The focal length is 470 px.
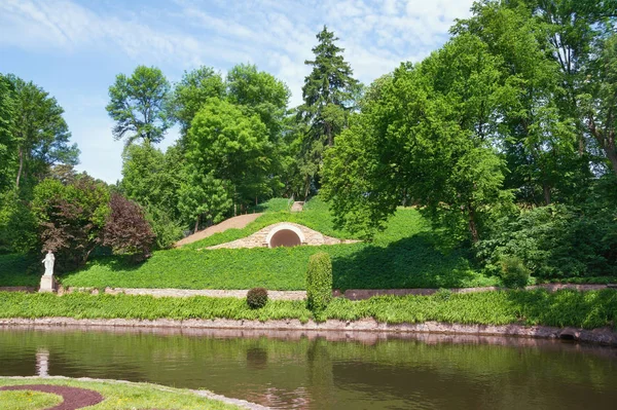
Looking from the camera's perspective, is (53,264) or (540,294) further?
(53,264)

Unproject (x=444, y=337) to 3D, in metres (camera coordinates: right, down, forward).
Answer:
(6.22, 6.06, 21.52)

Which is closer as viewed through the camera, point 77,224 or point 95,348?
point 95,348

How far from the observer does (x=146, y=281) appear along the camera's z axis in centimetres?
3266

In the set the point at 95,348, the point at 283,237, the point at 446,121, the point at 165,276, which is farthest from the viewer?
the point at 283,237

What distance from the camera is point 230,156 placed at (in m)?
49.3

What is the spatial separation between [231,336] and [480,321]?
12029mm

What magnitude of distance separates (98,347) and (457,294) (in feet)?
56.0

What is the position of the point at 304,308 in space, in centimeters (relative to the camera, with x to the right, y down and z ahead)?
(-20, 577, 2619)

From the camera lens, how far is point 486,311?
2238cm

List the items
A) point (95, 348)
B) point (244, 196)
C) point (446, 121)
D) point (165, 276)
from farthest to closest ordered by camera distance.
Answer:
point (244, 196) → point (165, 276) → point (446, 121) → point (95, 348)

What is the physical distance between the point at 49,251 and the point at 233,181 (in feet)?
68.9

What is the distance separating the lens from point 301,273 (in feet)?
100

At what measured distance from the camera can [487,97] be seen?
1017 inches

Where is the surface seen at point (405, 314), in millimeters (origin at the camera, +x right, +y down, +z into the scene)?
(4915, 5565, 23828)

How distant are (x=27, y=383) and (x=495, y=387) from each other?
38.8ft

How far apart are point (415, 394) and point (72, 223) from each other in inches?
1225

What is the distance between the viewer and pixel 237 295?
30344mm

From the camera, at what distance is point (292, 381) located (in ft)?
43.8

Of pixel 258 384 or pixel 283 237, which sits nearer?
pixel 258 384

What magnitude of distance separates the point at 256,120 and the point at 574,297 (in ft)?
114

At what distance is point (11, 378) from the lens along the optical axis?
1245cm

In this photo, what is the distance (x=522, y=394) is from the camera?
459 inches
